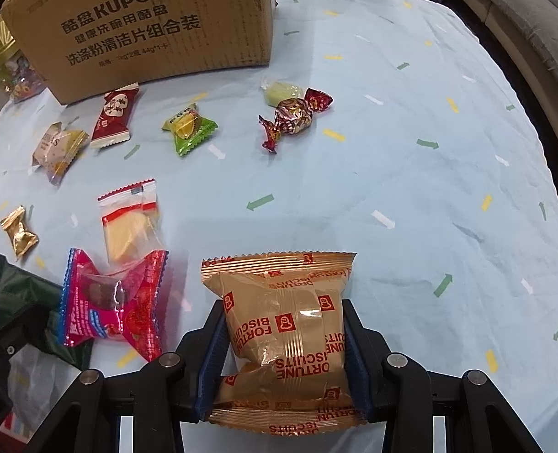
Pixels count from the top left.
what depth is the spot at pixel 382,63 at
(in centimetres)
20.2
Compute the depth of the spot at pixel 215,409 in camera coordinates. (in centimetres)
7.4
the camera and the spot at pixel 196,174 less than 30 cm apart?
Yes
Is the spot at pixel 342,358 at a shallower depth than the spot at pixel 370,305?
Yes
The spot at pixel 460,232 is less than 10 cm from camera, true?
No
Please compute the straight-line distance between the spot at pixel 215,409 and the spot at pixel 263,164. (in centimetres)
13.5
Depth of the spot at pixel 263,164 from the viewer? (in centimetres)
16.8
